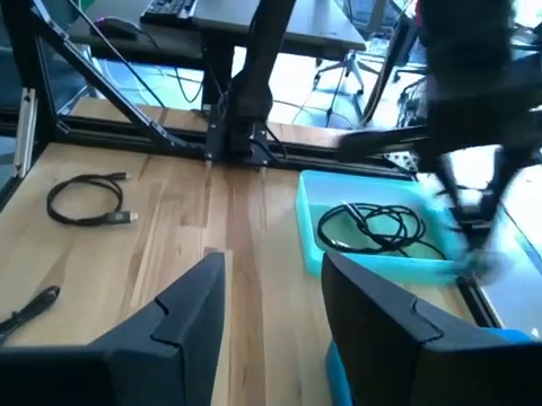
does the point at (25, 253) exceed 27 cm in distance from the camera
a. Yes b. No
a. Yes
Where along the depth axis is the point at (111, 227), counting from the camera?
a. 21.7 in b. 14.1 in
a. 21.7 in
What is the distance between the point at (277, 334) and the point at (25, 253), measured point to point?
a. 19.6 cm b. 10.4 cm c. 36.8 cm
c. 36.8 cm
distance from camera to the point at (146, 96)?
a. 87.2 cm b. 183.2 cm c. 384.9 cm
a. 87.2 cm
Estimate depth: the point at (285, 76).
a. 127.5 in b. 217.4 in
a. 127.5 in
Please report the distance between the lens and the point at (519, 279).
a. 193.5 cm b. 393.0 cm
a. 193.5 cm
